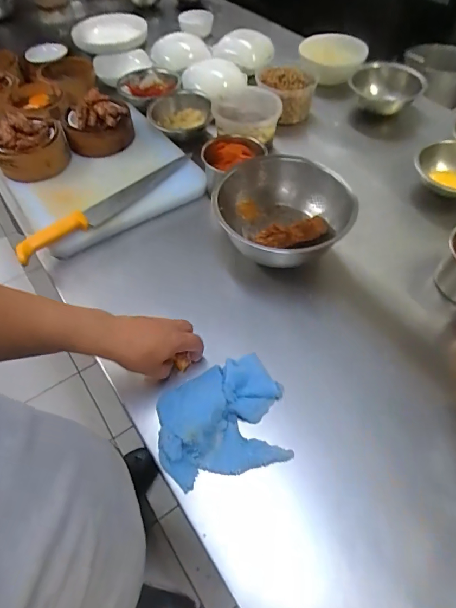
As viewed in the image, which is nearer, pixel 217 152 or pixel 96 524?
pixel 96 524

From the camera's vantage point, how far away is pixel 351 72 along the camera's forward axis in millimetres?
1042

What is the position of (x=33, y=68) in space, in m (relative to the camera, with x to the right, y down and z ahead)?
(-0.560, -0.677, 1.166)

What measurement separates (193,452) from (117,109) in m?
0.781

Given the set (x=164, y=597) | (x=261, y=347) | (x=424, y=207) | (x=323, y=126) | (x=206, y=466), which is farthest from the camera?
(x=164, y=597)

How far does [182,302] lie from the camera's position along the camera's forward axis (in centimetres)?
78.3

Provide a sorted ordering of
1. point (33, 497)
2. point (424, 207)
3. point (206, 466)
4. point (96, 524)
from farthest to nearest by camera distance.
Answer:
point (424, 207), point (206, 466), point (96, 524), point (33, 497)

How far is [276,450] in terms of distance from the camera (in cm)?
53.3

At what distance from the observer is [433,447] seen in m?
0.570

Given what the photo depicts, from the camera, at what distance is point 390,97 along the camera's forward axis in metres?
0.983

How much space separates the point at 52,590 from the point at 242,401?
31.8 centimetres

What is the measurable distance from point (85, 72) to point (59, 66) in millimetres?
116

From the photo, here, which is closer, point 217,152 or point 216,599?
point 217,152

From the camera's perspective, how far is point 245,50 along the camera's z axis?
1.176 meters

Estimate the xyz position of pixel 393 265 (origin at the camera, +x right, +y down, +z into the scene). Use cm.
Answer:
(30.7, -7.2, 76.8)

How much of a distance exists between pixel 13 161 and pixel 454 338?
887 millimetres

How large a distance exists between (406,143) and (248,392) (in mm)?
772

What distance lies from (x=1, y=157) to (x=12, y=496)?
0.763 m

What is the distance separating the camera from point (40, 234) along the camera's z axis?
708mm

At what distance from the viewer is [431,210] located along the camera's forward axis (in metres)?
0.817

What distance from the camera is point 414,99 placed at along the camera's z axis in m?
0.970

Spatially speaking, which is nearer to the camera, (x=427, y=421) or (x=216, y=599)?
(x=427, y=421)

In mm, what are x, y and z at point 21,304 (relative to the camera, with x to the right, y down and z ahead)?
(-241, 1, 476)
